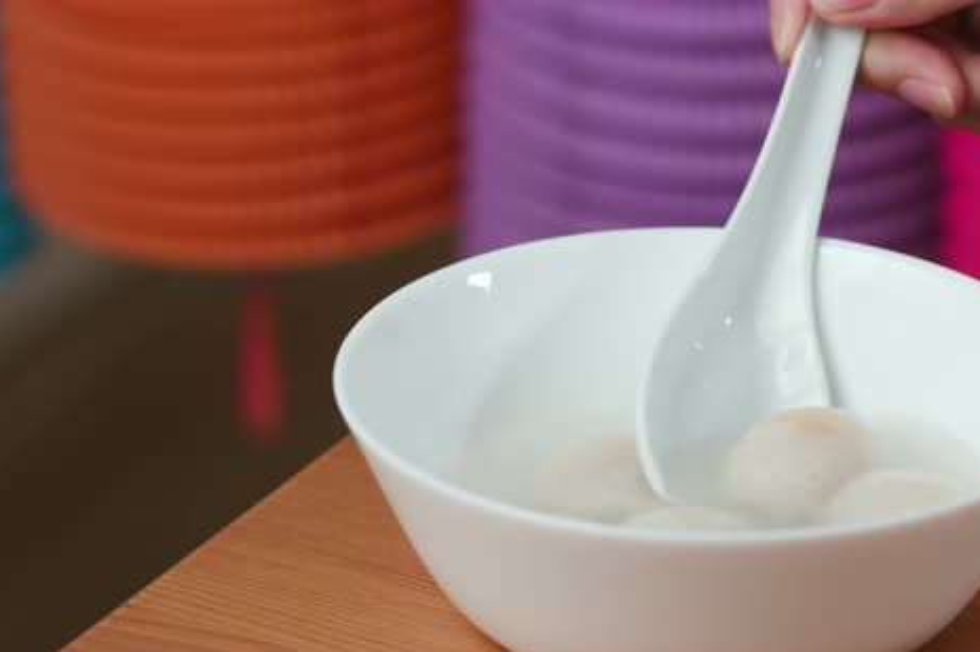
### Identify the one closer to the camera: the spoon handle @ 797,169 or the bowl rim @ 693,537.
Pretty sure it's the bowl rim.

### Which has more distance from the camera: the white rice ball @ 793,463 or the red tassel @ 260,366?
Farther: the red tassel

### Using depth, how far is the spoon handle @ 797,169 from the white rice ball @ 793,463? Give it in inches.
3.6 in

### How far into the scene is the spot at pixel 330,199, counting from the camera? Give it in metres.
The depth is 0.910 m.

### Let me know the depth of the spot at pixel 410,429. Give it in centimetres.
Roughly 52.3 cm from the viewpoint.

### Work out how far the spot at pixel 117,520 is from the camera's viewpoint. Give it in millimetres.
About 1140 mm.

